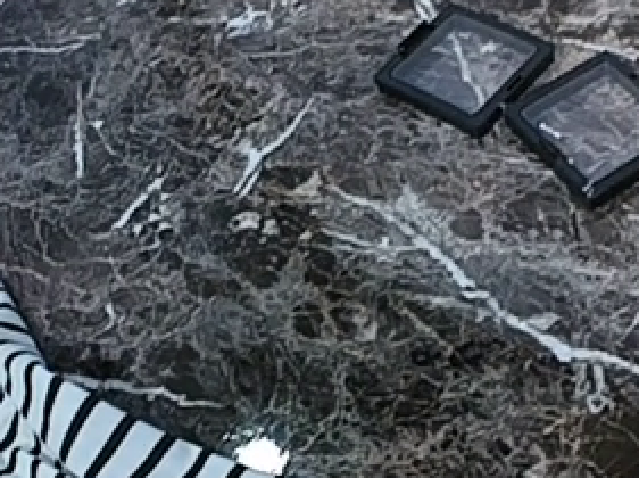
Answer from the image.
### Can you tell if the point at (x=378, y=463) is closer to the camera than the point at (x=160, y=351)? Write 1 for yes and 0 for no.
1

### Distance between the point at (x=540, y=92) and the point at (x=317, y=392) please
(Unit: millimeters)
I'd say 182 mm.

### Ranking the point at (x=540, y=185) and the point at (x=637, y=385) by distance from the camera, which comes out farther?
Farther: the point at (x=540, y=185)

